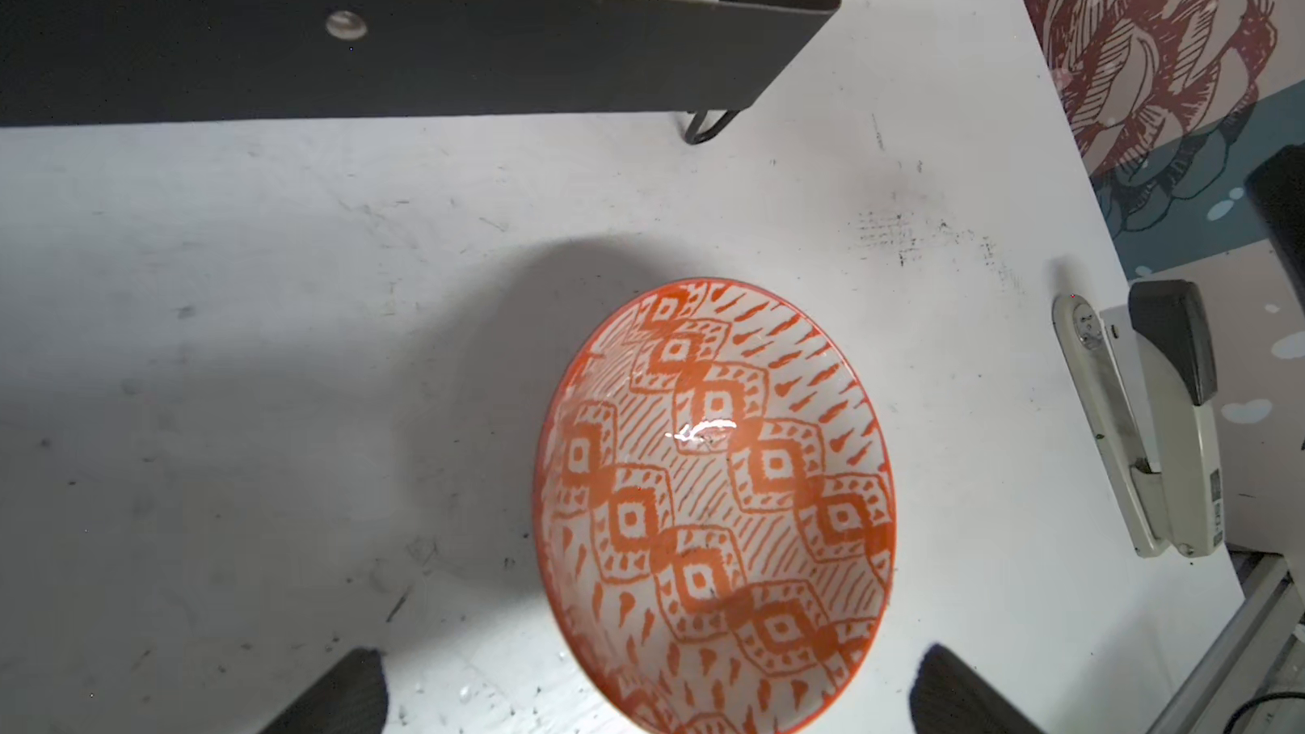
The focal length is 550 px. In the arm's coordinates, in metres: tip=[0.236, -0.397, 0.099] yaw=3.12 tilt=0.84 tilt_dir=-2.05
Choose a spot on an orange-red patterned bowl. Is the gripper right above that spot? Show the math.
Orange-red patterned bowl: pixel (715, 515)
Going straight down, the gripper lands at: (572, 638)
Offset right in the image ~ 0.069 m
Offset up in the image ~ 0.026 m
Image right, in the arm's axes = (cos(yaw), sin(yaw)) = (cos(3.12), sin(3.12)) = (-1.000, 0.022)
Image up, in the arm's axes = (-sin(yaw), cos(yaw)) = (-0.022, -1.000)
Move = offset right * image right + offset up * image up = 0.069 * (-1.000, 0.022) + 0.026 * (-0.022, -1.000) = (-0.070, -0.024) m
Target = tip + move = (0.236, -0.397) + (-0.070, -0.024) = (0.166, -0.421) m
Distance to move = sqrt((-0.070)**2 + (-0.024)**2) = 0.074 m
Lined up (within 0.02 m)? 0.074 >= 0.02, so no
